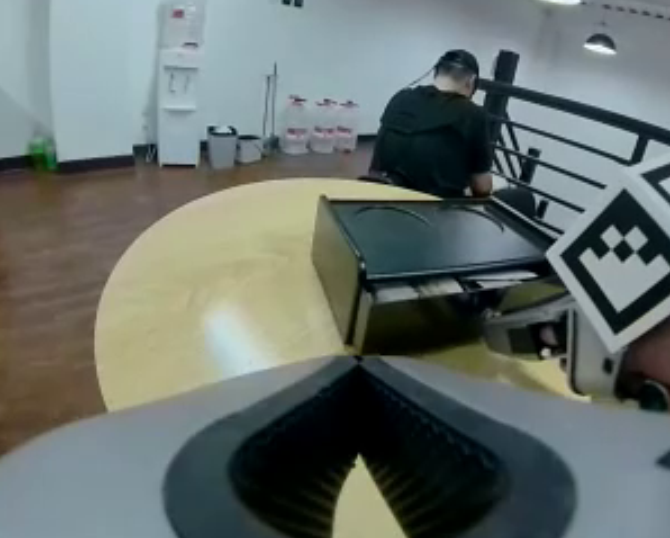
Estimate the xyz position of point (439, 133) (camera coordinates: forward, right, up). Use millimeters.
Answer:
(1228, 416, 523)

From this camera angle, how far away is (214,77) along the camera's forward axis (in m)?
2.332

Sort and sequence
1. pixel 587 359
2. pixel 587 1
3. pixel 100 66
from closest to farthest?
1. pixel 587 359
2. pixel 100 66
3. pixel 587 1

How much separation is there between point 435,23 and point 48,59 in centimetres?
381.7

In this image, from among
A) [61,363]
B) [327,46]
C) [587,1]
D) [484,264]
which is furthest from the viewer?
[587,1]

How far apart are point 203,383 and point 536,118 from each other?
5742 mm

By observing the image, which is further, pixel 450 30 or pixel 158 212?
pixel 450 30

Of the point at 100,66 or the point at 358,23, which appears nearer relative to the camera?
the point at 100,66

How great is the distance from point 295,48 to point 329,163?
42.68 inches

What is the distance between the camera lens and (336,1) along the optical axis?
8.119ft

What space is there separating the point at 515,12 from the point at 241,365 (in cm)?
599.7

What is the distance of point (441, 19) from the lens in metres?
3.178

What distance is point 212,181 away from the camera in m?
2.244

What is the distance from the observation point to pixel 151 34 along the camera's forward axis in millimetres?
1893

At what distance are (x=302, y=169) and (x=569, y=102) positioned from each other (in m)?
1.991

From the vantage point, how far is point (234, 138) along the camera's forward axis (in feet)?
7.624

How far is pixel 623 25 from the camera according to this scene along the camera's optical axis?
337.9 cm

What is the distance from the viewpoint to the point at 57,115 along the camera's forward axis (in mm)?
1747

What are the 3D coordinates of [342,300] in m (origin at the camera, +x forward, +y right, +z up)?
(0.303, 0.007, -0.028)

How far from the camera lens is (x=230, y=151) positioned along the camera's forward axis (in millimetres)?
2386

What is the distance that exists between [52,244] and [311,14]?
263.6cm

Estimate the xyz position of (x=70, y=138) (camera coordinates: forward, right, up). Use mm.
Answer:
(1886, -1820, 792)

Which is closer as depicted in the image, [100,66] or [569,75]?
[100,66]
